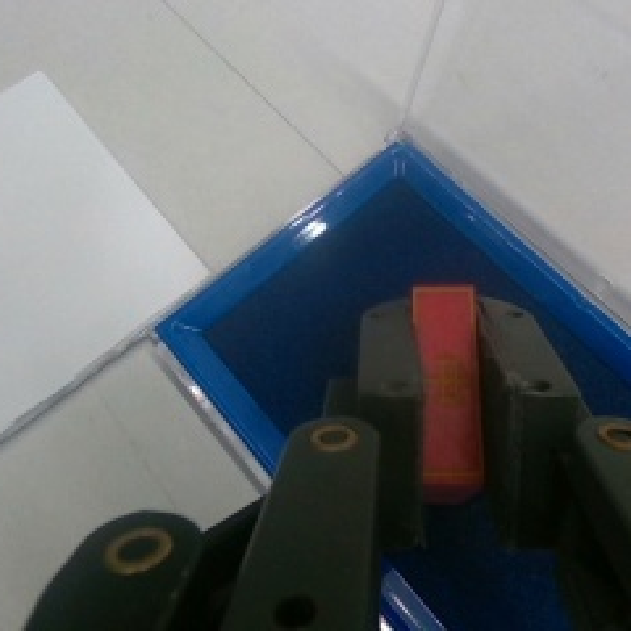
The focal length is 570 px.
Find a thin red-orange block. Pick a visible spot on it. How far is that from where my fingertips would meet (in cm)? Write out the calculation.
Where the fingertips would meet: pixel (435, 359), depth ≈ 11.2 cm
Thin red-orange block: pixel (443, 303), depth ≈ 10.0 cm
Forward = object depth − fingertip depth = 10.0 − 11.2 = -1.2 cm
Right of the fingertips ≈ 0.0 cm
Down from the fingertips ≈ -1.1 cm
Total distance = √(forward² + right² + down²) = √((-1.2)² + 0.0² + (-1.1)²) = 1.6 cm
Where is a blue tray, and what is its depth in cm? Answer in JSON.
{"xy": [398, 232], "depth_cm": 14.6}
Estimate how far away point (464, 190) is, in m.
0.147
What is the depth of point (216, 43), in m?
0.195
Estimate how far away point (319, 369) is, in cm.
13.3
